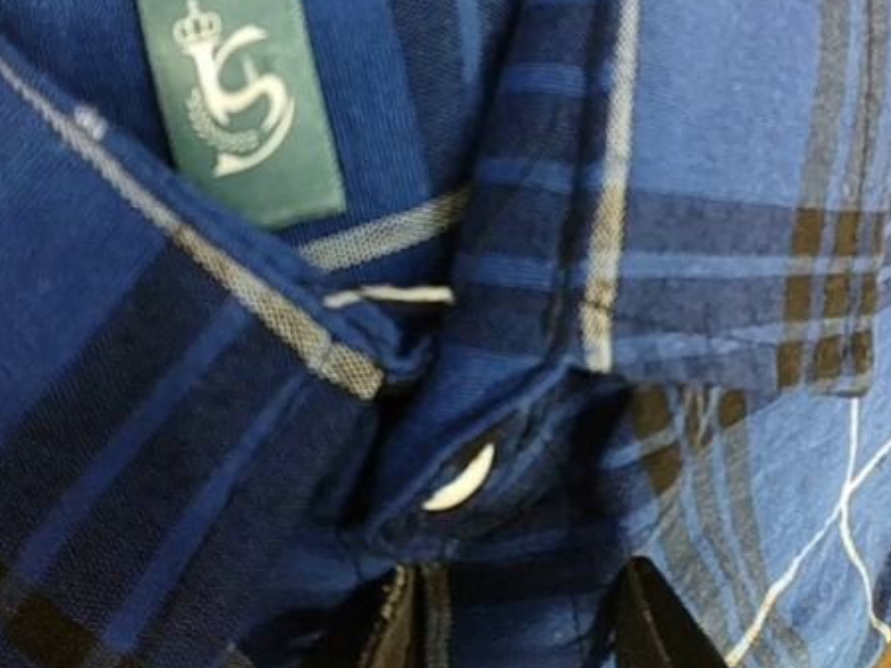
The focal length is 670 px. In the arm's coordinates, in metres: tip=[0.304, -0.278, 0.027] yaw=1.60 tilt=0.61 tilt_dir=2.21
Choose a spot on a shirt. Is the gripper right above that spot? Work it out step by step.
Shirt: at (647, 36)
Going straight down, the gripper lands at: (515, 588)
Error right in the image: about 0.001 m
Error up in the image: about 0.076 m
Image right, in the arm's axes = (cos(yaw), sin(yaw)) = (cos(1.60), sin(1.60)) = (-0.029, 1.000)
Image up, in the arm's axes = (-sin(yaw), cos(yaw)) = (-1.000, -0.029)
Move = error right * image right + error up * image up = 0.001 * (-0.029, 1.000) + 0.076 * (-1.000, -0.029) = (-0.076, -0.001) m
Target = tip + move = (0.304, -0.278) + (-0.076, -0.001) = (0.228, -0.279) m
Distance to move = sqrt((-0.076)^2 + (-0.001)^2) = 0.076 m
Lined up (within 0.02 m)? 0.076 >= 0.02, so no
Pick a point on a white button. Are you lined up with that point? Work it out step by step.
White button: at (467, 481)
Going straight down, the gripper lands at: (515, 588)
Error right in the image: about -0.014 m
Error up in the image: about 0.026 m
Image right, in the arm's axes = (cos(yaw), sin(yaw)) = (cos(1.60), sin(1.60)) = (-0.029, 1.000)
Image up, in the arm's axes = (-sin(yaw), cos(yaw)) = (-1.000, -0.029)
Move = error right * image right + error up * image up = -0.014 * (-0.029, 1.000) + 0.026 * (-1.000, -0.029) = (-0.026, -0.015) m
Target = tip + move = (0.304, -0.278) + (-0.026, -0.015) = (0.278, -0.293) m
Distance to move = sqrt((-0.026)^2 + (-0.015)^2) = 0.030 m
Lined up (within 0.02 m)? 0.030 >= 0.02, so no
